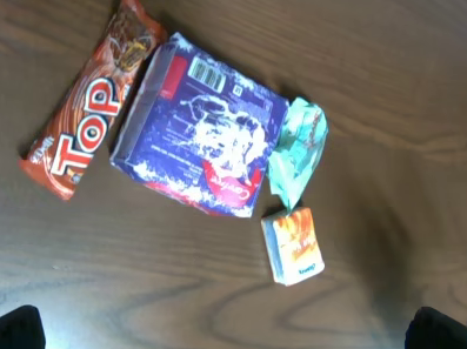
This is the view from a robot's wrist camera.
**Question:** The barcode at (204, 73) — how much sideways and how much up or down to line up? Roughly is fine.
**Answer:** 2 centimeters to the left; 2 centimeters up

**Question:** Along the gripper's forward direction, how far do the fingertips have left to the barcode at (204, 73)? Roughly is fine.
**Answer:** ~26 centimeters

**Question:** Camera-to-green packet at (295, 156) range? Roughly is fine.
**Answer:** ~38 centimeters

**Question:** how far are the fingertips from the red snack packet at (60, 155)? Roughly is fine.
**Answer:** ~25 centimeters

**Question:** Right or left: which way to slide the gripper toward the green packet at (295, 156)?
**Answer:** right

